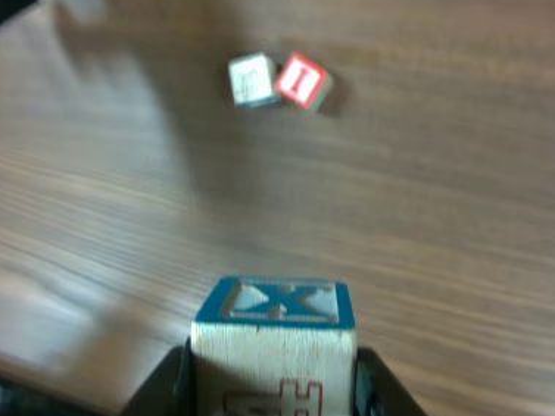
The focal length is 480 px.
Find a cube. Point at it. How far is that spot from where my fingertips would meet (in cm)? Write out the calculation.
Where the fingertips would meet: at (275, 370), depth ≈ 9.5 cm
Cube: at (273, 337), depth ≈ 8.4 cm
Ahead = object depth - fingertip depth = 8.4 - 9.5 = -1.1 cm
Right of the fingertips ≈ 0.0 cm
Down from the fingertips ≈ -1.0 cm
Total distance = √(ahead² + right² + down²) = √((-1.1)² + 0.0² + (-1.0)²) = 1.5 cm
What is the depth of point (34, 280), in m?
0.465
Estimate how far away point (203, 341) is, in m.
0.086
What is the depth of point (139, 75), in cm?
41.7
